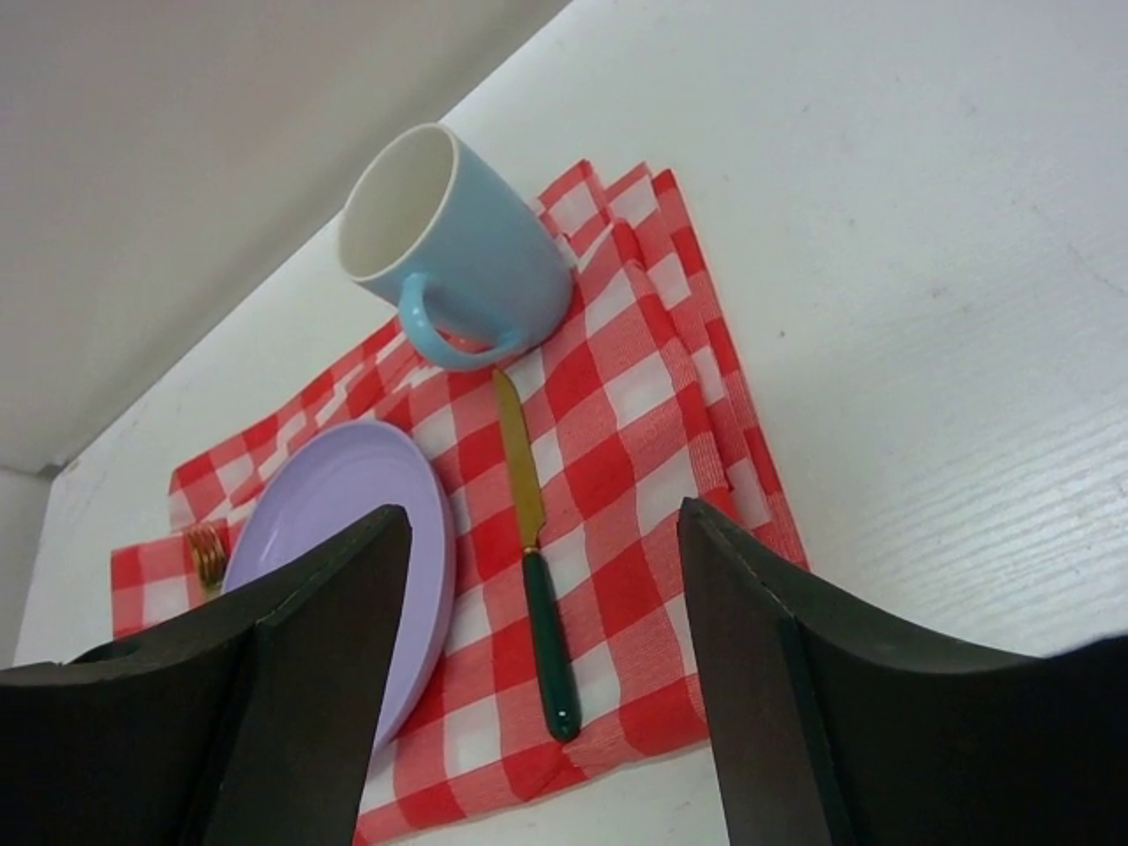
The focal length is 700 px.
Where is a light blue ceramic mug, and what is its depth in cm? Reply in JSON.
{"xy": [436, 237], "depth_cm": 28.9}
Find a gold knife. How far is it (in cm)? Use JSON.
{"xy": [550, 647], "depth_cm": 28.7}
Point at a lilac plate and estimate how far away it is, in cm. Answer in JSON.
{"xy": [362, 466], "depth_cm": 41.4}
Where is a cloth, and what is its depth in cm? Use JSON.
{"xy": [640, 418], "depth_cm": 30.2}
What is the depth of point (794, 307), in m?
0.293
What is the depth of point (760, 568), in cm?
10.2
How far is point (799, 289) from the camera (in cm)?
29.5
